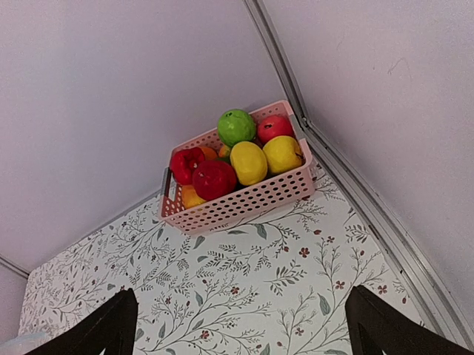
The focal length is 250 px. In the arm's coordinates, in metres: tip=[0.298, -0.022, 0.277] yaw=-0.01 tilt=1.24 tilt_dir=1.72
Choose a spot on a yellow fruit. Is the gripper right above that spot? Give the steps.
Yellow fruit: pixel (247, 157)
Where the gripper would land: (327, 342)
Offset right in the picture ≈ -0.060 m
Offset up in the picture ≈ 0.284 m
Picture right, in the arm's axes = (cos(yaw), sin(yaw)) = (cos(-0.01), sin(-0.01)) = (1.000, -0.010)
Picture up, in the arm's axes = (-sin(yaw), cos(yaw)) = (0.010, 1.000)
Move = offset right * picture right + offset up * picture up = -0.060 * (1.000, -0.010) + 0.284 * (0.010, 1.000) = (-0.057, 0.285) m
New position = tip + move = (0.298, -0.022) + (-0.057, 0.285) = (0.241, 0.263) m
Distance to move = sqrt((-0.057)^2 + 0.285^2) = 0.291 m
Lined up (within 0.02 m)? 0.291 >= 0.02, so no
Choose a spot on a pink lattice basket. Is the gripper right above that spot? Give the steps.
Pink lattice basket: pixel (280, 190)
Where the gripper would land: (327, 342)
Offset right in the picture ≈ -0.026 m
Offset up in the picture ≈ 0.240 m
Picture right, in the arm's axes = (cos(yaw), sin(yaw)) = (cos(-0.01), sin(-0.01)) = (1.000, -0.010)
Picture up, in the arm's axes = (-sin(yaw), cos(yaw)) = (0.010, 1.000)
Move = offset right * picture right + offset up * picture up = -0.026 * (1.000, -0.010) + 0.240 * (0.010, 1.000) = (-0.024, 0.240) m
New position = tip + move = (0.298, -0.022) + (-0.024, 0.240) = (0.274, 0.218) m
Distance to move = sqrt((-0.024)^2 + 0.240^2) = 0.241 m
Lined up (within 0.02 m)? 0.241 >= 0.02, so no
